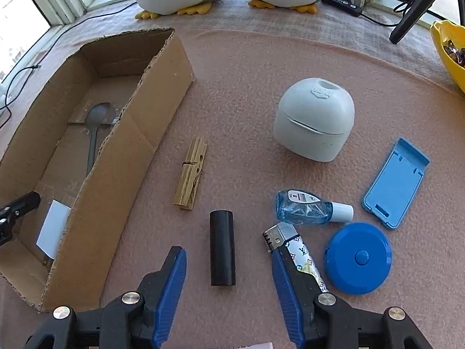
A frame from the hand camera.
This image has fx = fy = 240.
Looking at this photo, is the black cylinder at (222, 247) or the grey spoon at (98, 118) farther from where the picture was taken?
Of the black cylinder at (222, 247) and the grey spoon at (98, 118), the one with the larger depth is the grey spoon.
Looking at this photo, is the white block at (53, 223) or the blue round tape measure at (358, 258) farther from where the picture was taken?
Of the white block at (53, 223) and the blue round tape measure at (358, 258), the one with the larger depth is the white block.
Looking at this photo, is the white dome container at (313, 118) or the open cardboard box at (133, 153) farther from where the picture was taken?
Of the white dome container at (313, 118) and the open cardboard box at (133, 153), the one with the larger depth is the open cardboard box.
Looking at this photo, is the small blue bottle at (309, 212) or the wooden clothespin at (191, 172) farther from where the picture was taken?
Of the small blue bottle at (309, 212) and the wooden clothespin at (191, 172), the one with the larger depth is the wooden clothespin.
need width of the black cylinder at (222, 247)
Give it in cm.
The black cylinder at (222, 247) is approximately 1.6 centimetres in width.
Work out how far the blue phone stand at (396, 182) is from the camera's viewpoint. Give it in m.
Along the camera's viewing axis, the blue phone stand at (396, 182) is 0.159 metres out.
